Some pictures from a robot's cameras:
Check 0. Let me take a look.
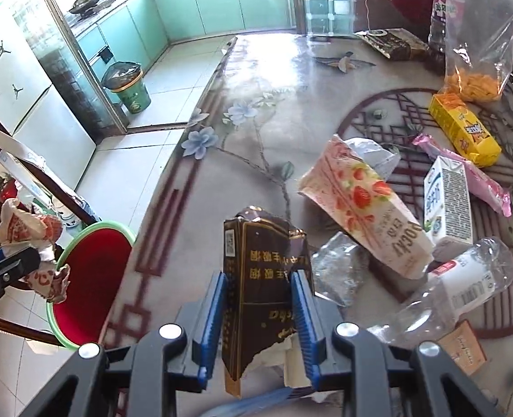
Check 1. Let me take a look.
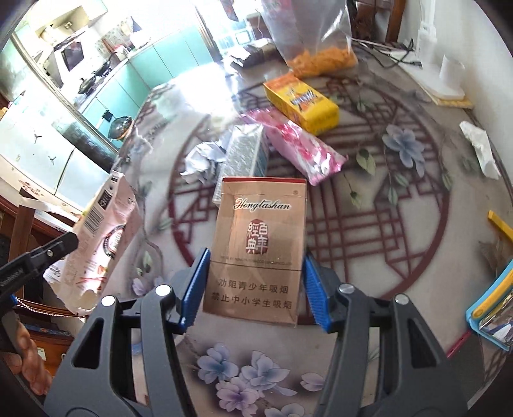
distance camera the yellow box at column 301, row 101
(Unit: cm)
I'd say 25.3cm.
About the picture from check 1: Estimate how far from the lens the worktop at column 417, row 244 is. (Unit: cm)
Looks like 16.6cm.
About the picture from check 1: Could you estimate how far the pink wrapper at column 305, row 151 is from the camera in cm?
It's roughly 23.0cm from the lens.
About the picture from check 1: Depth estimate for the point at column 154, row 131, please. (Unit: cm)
The point at column 154, row 131 sits about 40.2cm away.
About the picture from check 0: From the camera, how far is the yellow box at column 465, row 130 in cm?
Close to 30.0cm.
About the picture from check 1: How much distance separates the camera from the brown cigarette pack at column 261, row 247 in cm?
It's roughly 11.0cm from the lens.
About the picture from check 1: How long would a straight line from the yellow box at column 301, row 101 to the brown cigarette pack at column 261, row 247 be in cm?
Somewhere around 23.0cm.
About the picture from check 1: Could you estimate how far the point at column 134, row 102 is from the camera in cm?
The depth is 195.7cm.
